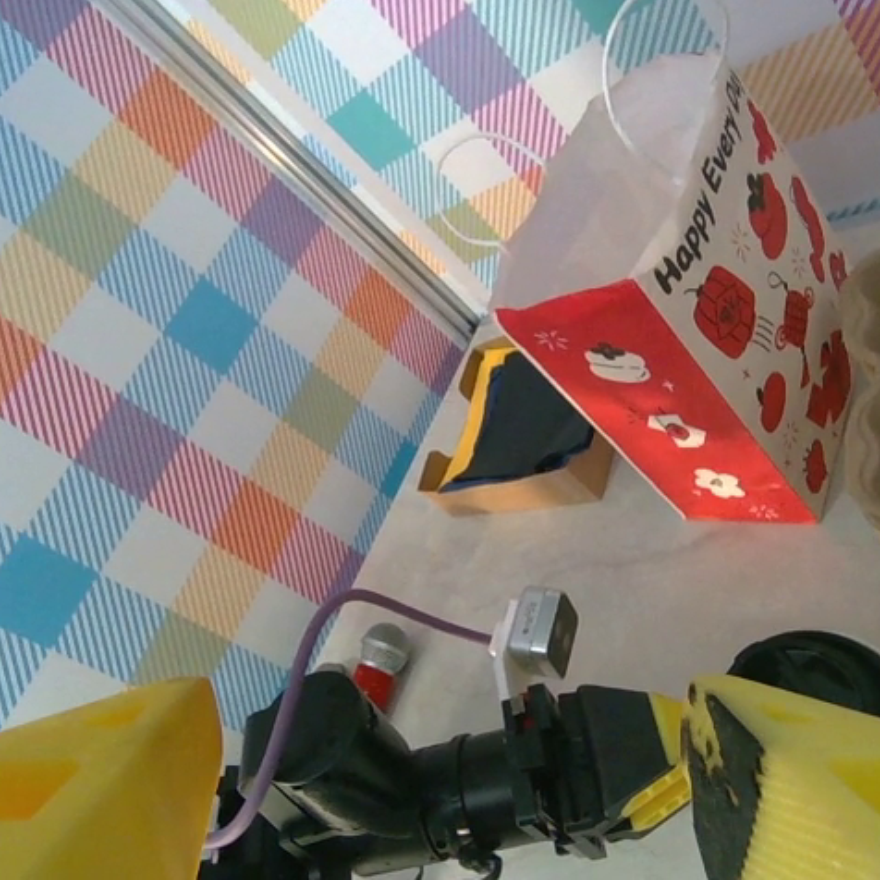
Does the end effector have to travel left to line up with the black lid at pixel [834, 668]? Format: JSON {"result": false}
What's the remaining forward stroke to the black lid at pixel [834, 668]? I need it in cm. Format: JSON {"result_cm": 19}
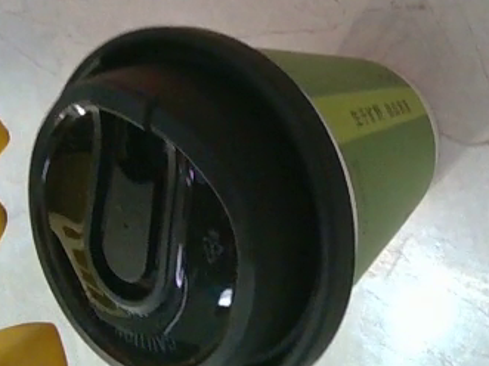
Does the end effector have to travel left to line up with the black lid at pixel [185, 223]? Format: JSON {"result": true}
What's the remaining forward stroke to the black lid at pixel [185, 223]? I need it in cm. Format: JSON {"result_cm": 3}
